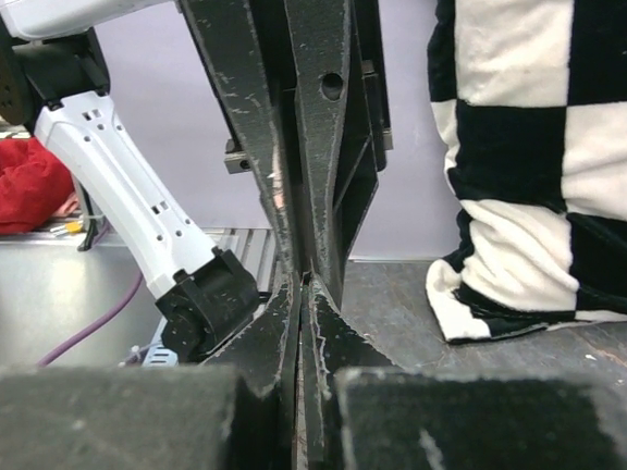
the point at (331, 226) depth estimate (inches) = 6
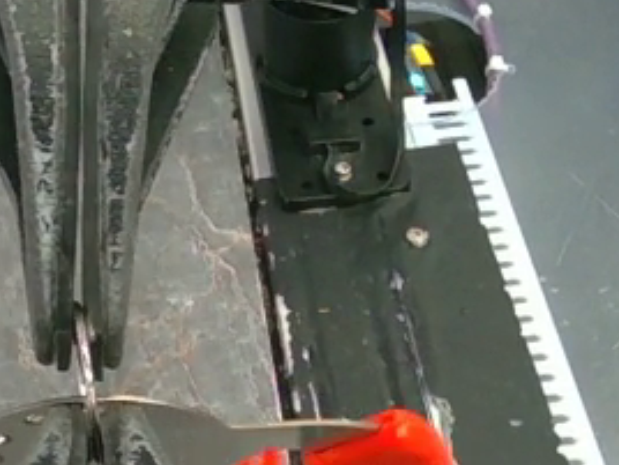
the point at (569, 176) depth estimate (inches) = 22
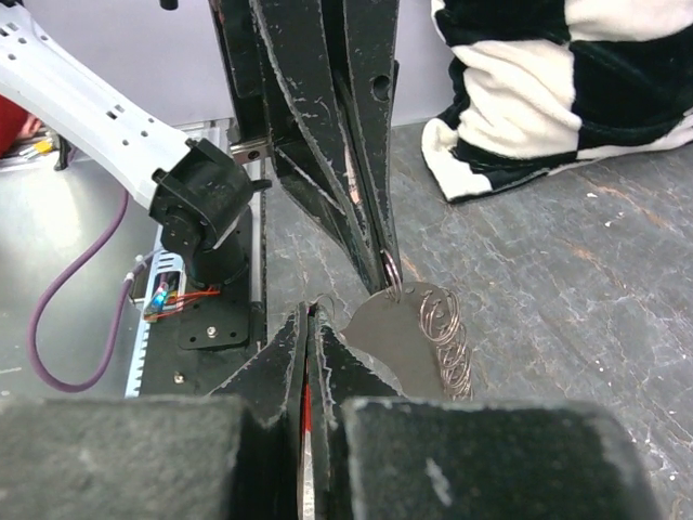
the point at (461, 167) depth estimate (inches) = 23
